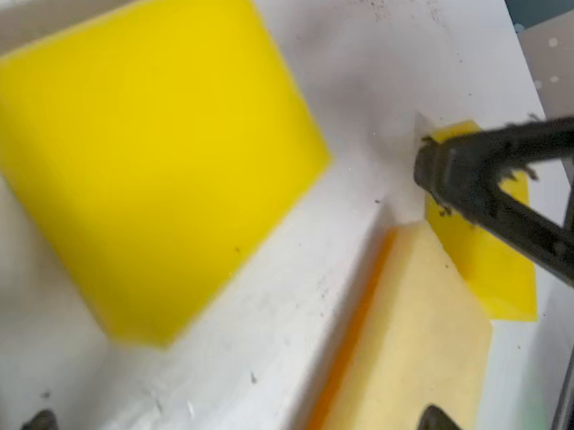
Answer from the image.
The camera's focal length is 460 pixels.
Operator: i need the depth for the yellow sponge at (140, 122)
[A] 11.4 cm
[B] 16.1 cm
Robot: [A] 11.4 cm
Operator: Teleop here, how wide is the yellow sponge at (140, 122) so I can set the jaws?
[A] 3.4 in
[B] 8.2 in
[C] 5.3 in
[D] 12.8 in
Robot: [A] 3.4 in
